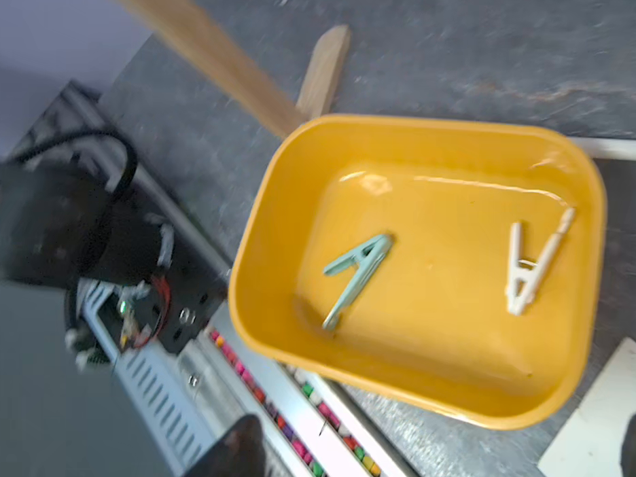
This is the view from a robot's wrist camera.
<question>Find the distance between the point at (526, 233) and the camera. Report lengths in mm.</question>
<answer>303 mm.</answer>
<question>What's farther from the viewpoint: the point at (119, 299) or the point at (526, 181)?</question>
<answer>The point at (119, 299).</answer>
<question>What depth does the camera see the point at (208, 400) at? Report lengths in mm.</question>
<answer>424 mm.</answer>
<question>I'd like the distance from the camera to the point at (99, 401). Report lengths in mm.</question>
<answer>489 mm.</answer>
<question>How much distance separates the camera from the point at (177, 274)? Report lengths in mm.</question>
<answer>467 mm.</answer>
<question>What is the distance between the camera and the point at (439, 67)? Report lengths in mm.</question>
<answer>385 mm.</answer>
<question>Measure the point at (177, 274) to the point at (526, 181), straight line. Report lengths in mm.</question>
<answer>321 mm.</answer>
